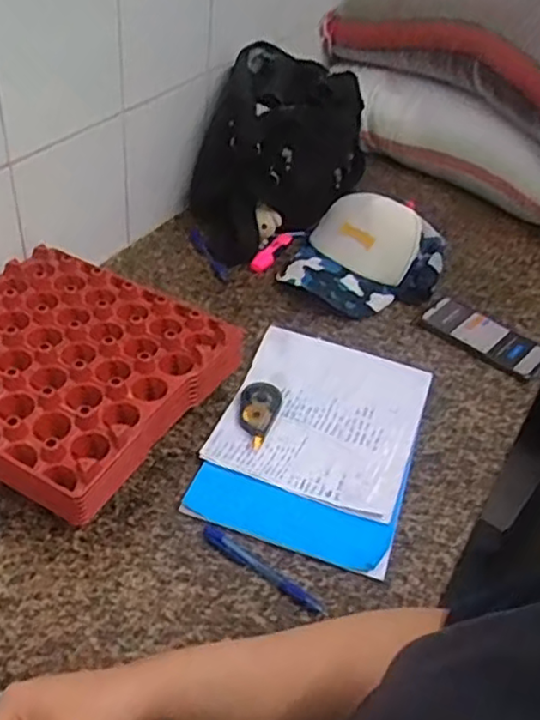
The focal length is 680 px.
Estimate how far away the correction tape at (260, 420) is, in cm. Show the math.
Endpoints: (280, 391), (252, 447)
Actual size ≈ 7.2 cm
Size in the image = √((280 − 252)² + (447 − 391)²) = 63 px
Depth = focal length × actual size / size in the image = 680 × 7.2 / 63 = 77.7 cm
